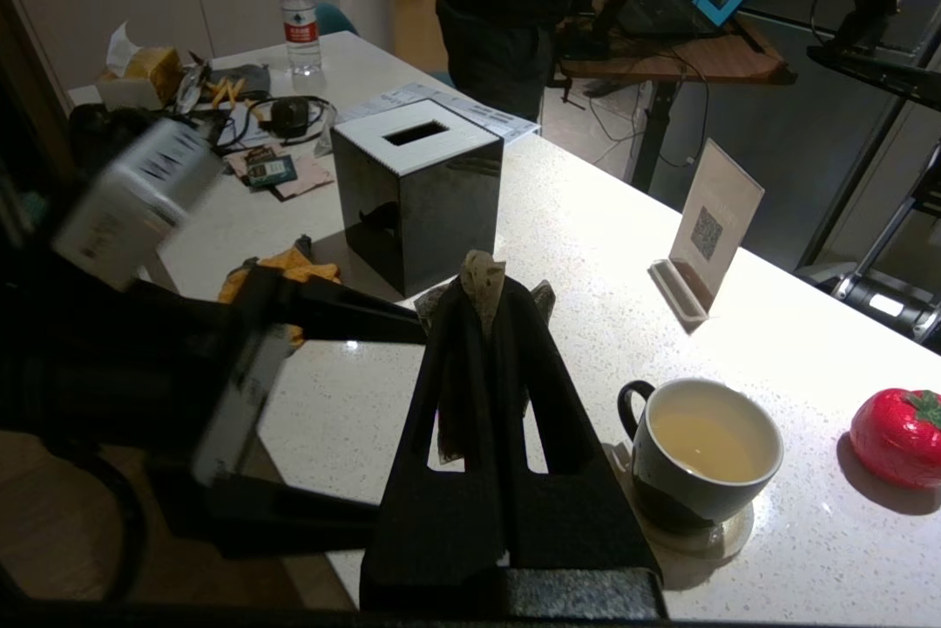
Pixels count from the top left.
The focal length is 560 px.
Nearer to camera: the tea bag, or the black tissue box? Return JSON. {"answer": "tea bag"}
Any idea how wide the cup is (centimetres)? No need to be exact. Return JSON. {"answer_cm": 10}
Is the cup nearer the camera than the QR sign stand, or is it the reverse? Return JSON. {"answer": "cup"}
